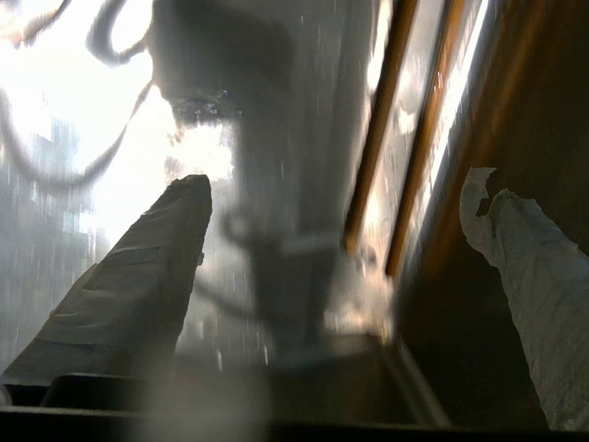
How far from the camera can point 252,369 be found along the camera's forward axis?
264 millimetres

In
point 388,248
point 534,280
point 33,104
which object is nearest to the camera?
point 534,280

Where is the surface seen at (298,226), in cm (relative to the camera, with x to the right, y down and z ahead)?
(0.2, 0.3, 23.0)

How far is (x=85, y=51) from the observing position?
16.7 cm

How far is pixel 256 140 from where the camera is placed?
20.1cm

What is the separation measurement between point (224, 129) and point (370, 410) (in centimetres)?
20.7

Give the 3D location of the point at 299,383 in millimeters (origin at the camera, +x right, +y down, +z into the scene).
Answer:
(3, 111, 270)

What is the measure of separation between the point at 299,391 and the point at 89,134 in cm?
20.1

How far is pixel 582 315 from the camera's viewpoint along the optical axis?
7.6 centimetres

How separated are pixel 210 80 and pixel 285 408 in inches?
8.14

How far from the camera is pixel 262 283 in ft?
0.791

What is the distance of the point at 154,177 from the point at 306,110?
0.083 metres

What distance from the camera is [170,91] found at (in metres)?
0.182

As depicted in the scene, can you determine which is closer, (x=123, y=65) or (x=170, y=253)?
(x=170, y=253)

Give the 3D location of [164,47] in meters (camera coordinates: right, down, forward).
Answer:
(-0.056, -0.075, 0.172)

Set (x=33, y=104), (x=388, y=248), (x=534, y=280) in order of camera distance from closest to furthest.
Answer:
(x=534, y=280) → (x=33, y=104) → (x=388, y=248)

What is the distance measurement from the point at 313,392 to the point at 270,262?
10.2 centimetres

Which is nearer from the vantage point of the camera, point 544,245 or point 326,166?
point 544,245

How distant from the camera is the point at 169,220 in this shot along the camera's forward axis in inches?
4.01

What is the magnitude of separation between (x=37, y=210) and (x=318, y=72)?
0.150 m

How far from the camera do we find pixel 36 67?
0.166m

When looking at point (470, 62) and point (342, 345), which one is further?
point (342, 345)

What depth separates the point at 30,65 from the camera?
165 millimetres
